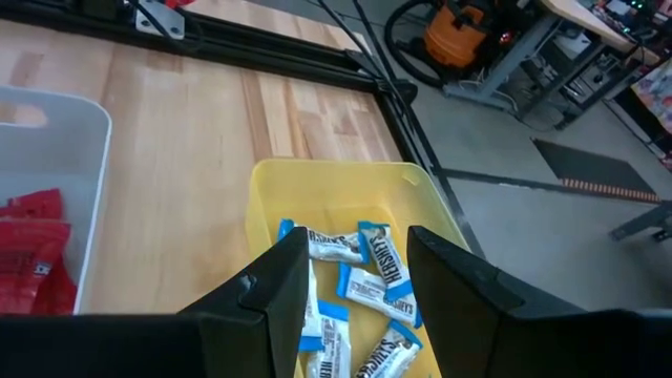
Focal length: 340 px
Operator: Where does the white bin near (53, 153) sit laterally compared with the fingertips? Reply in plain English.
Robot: Relative to the jaws, the side-to-side position of the white bin is 219 millimetres left.
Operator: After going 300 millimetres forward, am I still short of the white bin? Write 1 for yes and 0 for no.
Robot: 0
